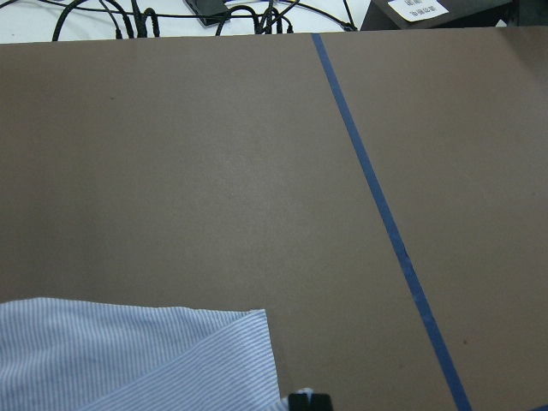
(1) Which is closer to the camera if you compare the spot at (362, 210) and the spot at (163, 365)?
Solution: The spot at (163, 365).
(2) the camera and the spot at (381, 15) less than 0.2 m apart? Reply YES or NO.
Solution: NO.
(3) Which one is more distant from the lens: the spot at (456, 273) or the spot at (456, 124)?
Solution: The spot at (456, 124).
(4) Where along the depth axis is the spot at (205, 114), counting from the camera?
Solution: About 0.362 m.
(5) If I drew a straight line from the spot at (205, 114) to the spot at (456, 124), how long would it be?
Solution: About 0.252 m.
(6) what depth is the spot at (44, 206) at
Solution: About 0.294 m.
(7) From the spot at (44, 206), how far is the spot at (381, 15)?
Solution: About 0.488 m.
